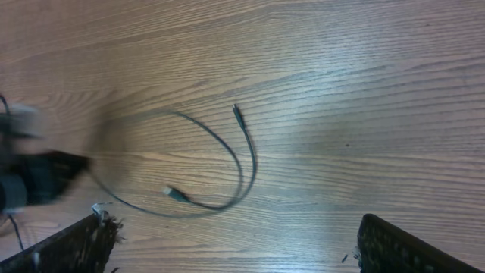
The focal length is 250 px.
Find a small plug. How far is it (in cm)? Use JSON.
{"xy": [176, 193], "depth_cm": 44.1}
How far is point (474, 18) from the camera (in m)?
0.290
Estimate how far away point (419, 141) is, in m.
0.317
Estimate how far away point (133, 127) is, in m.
0.457
